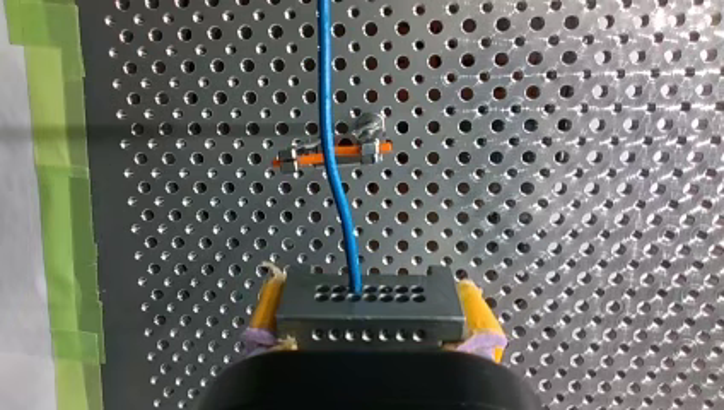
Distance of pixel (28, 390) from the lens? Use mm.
409 mm
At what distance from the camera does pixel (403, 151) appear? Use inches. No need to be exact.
13 in
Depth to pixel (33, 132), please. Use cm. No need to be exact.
36 cm
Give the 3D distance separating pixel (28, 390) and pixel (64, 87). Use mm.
242 mm
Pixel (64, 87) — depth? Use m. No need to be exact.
0.35 m
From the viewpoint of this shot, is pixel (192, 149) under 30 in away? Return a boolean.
True
